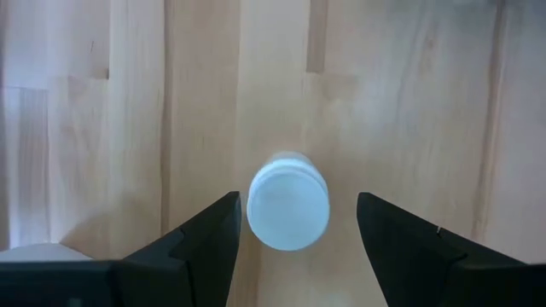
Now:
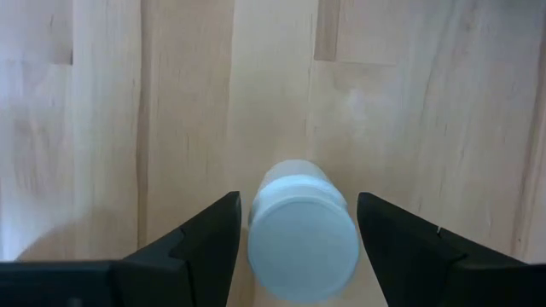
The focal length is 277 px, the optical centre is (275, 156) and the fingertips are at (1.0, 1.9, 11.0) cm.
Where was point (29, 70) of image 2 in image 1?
[73, 84]
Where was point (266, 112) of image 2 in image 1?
[267, 115]
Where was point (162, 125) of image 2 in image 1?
[182, 129]
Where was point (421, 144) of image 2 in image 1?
[395, 141]
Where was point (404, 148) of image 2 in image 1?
[382, 145]
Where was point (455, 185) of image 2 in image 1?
[425, 175]
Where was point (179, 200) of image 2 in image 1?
[196, 191]
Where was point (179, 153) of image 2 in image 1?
[196, 151]
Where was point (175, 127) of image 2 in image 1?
[192, 130]
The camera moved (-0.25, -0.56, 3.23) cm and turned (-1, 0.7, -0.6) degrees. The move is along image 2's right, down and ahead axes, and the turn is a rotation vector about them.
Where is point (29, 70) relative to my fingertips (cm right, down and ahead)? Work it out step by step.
In image 1: (73, 84)
Lens distortion: small
Corrected for the turn = (73, 84) rotated by (1, -0.7, 0.6) degrees = (68, 76)
Disparity in x = 68 - 29 = 39 px
Pixels from centre = 68 - 275 = -207 px
Depth = (focal length · move right - pixels from centre · move ahead) / disparity = (277 · (-0.25) - (-207) · 3.23) / 39 = (-69.25 - (-668.61)) / 39 = 599.36 / 39 = 15.4 cm
Right of the camera ≈ -13.9 cm
Down from the camera ≈ -4.8 cm
From the fingertips = (right, down, depth) - fingertips = (-13.9, -4.8, 15.4) - (1.0, 1.9, 11.0) = (-14.9, -6.7, 4.4) cm
Between the fingers? no
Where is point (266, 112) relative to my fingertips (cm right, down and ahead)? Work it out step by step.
In image 1: (267, 115)
Lens distortion: small
Corrected for the turn = (267, 115) rotated by (1, -0.7, 0.6) degrees = (264, 110)
Disparity in x = 264 - 266 = -2 px, too small to triangulate
Depth ≈ 15.1 cm
Right of the camera = (x - centre x) · depth / focal length = (266 - 275) · 15.1 / 277 = -0.5 cm
Down from the camera = (y - centre y) · depth / focal length = (112 - 156) · 15.1 / 277 = -2.4 cm
From the fingertips = (right, down, depth) - fingertips = (-0.5, -2.4, 15.1) - (1.0, 1.9, 11.0) = (-1.5, -4.3, 4.1) cm
Between the fingers? no
